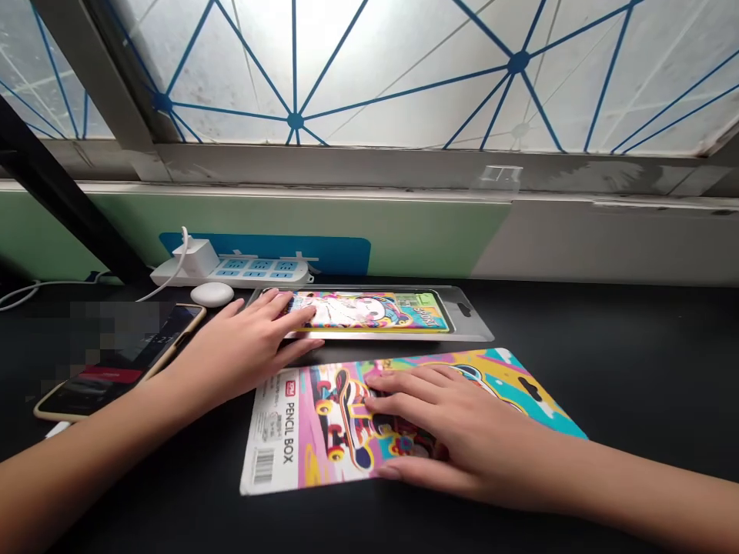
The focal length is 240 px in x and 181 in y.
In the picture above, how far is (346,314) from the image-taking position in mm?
293

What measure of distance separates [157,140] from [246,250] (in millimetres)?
230

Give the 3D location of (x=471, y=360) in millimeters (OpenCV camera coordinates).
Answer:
(115, 126, 294)

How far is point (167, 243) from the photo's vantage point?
366mm

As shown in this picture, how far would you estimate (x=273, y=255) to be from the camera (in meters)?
0.404

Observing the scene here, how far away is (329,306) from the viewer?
30.3 centimetres

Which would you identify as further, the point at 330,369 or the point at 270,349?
the point at 330,369

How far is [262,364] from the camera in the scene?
0.660 ft

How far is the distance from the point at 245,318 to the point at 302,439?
147 mm

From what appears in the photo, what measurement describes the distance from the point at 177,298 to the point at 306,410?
1.032 ft

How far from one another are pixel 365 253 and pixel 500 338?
0.305 meters

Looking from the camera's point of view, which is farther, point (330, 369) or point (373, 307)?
point (373, 307)

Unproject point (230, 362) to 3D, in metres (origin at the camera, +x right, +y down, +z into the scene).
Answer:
(-0.113, 0.092, 0.187)

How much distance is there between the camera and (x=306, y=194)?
0.358 metres

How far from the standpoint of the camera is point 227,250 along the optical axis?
388mm

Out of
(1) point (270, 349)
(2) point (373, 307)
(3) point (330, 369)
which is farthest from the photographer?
(2) point (373, 307)

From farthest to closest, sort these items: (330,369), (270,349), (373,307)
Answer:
(373,307) → (330,369) → (270,349)

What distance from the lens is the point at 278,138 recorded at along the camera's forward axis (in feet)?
1.072

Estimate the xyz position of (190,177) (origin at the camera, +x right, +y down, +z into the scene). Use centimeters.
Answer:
(-27.7, -20.5, 34.3)

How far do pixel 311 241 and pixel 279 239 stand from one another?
2.05 inches

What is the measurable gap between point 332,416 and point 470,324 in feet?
0.635

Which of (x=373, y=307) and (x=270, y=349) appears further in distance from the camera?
(x=373, y=307)

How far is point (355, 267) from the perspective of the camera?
438 millimetres
